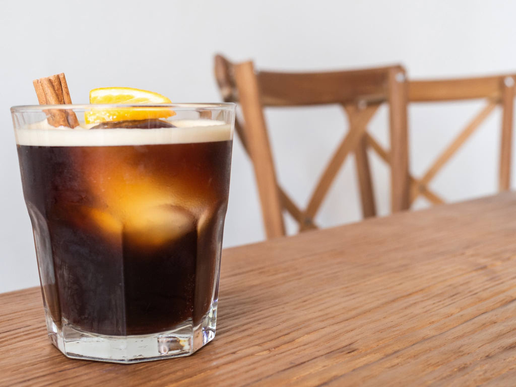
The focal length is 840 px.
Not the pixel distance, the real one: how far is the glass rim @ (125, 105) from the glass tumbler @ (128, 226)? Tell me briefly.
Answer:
2.0in
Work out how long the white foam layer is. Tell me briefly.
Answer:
About 3.3in, I think.
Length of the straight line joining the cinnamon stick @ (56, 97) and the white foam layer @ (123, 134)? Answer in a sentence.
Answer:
That's roughly 1.7in.
